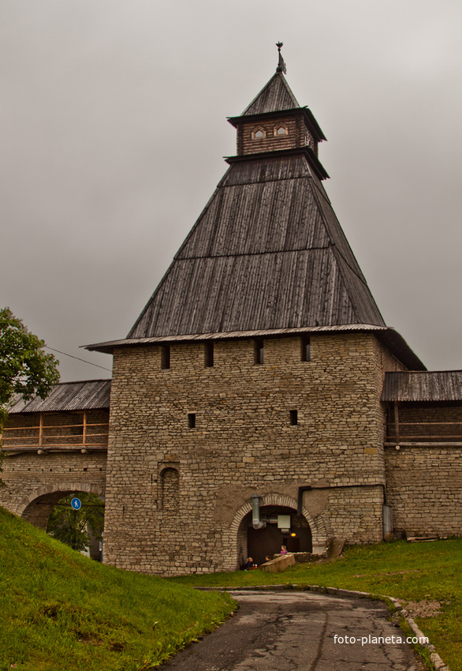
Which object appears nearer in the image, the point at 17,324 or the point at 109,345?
the point at 17,324

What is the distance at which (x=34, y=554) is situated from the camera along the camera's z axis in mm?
9930

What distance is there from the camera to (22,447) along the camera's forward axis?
24.2 m

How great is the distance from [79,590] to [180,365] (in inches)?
539

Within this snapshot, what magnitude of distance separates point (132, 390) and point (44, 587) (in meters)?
14.2

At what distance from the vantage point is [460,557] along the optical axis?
637 inches

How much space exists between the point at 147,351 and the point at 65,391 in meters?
4.27

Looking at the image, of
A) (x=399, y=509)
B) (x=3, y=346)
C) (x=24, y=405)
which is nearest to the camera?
(x=3, y=346)

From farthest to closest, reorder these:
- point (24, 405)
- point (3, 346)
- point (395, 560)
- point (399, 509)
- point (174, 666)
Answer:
point (24, 405)
point (399, 509)
point (395, 560)
point (3, 346)
point (174, 666)

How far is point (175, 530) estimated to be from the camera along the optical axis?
2128 cm

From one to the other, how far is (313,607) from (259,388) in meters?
10.4

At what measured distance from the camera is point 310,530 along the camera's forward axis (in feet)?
70.9

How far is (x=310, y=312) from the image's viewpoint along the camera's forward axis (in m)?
21.9

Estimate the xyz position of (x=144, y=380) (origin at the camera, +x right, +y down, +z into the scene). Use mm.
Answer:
(-2927, 1510, 22719)

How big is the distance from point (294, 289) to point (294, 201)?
4072 mm

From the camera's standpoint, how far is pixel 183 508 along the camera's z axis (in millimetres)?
21391

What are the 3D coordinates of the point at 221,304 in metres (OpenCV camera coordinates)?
(-0.34, -1.08, 23.22)

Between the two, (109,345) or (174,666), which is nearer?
(174,666)

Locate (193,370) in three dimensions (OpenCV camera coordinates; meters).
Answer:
(-1.24, 1.17, 22.25)

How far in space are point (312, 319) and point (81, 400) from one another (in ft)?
29.3

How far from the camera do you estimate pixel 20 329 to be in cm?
1496

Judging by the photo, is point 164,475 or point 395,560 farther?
point 164,475

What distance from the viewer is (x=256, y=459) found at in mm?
21016
